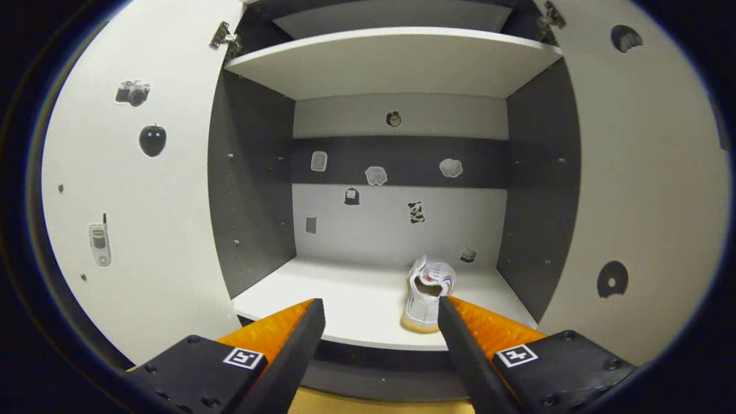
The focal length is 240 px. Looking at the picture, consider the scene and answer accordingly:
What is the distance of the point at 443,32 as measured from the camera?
199 millimetres

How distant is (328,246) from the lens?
0.57 metres

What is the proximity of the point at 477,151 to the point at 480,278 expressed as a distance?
31.2 centimetres

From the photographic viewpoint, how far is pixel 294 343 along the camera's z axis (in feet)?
0.29

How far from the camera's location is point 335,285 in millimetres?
436

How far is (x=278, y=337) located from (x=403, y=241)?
45.4 cm

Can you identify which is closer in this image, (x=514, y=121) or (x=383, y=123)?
(x=514, y=121)

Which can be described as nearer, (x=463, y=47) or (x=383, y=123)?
(x=463, y=47)

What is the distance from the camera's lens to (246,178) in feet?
1.25

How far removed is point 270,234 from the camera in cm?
46.9

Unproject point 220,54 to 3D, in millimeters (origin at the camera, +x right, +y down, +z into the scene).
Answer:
(-227, -254, 227)

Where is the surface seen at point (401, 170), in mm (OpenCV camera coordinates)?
(72, -88, 500)

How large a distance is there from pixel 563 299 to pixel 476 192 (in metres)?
0.33

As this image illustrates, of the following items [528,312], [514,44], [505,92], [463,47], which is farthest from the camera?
[505,92]

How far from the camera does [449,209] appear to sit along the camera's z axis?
494mm

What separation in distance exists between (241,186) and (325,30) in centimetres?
43.0

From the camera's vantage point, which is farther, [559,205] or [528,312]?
[528,312]

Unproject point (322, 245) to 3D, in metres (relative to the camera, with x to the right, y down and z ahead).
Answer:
(-0.112, 0.108, 0.571)

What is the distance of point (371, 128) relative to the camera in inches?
19.50

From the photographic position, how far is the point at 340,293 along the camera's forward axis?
40.8 cm

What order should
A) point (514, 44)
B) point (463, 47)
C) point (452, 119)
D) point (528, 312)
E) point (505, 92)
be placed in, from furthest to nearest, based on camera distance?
point (452, 119), point (505, 92), point (528, 312), point (463, 47), point (514, 44)

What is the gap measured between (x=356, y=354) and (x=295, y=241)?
35.1 cm

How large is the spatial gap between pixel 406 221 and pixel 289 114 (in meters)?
0.39
